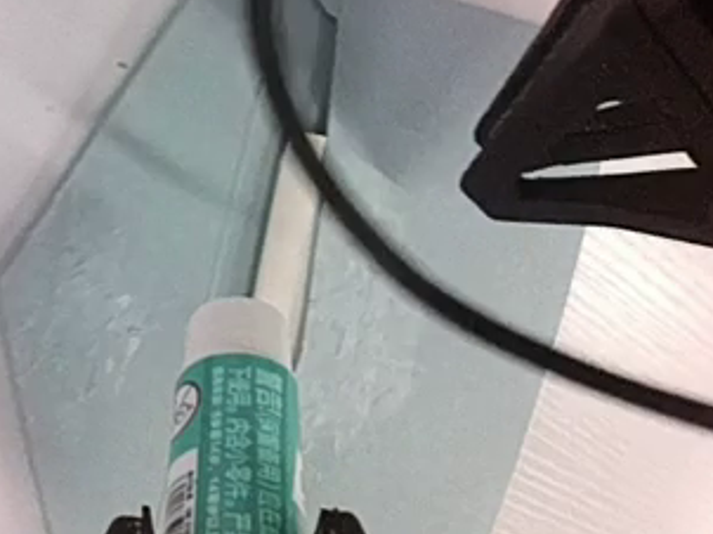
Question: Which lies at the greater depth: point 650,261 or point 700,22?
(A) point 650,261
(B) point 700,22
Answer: A

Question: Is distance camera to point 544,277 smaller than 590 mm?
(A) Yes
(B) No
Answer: A

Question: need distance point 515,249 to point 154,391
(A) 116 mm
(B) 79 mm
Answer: A

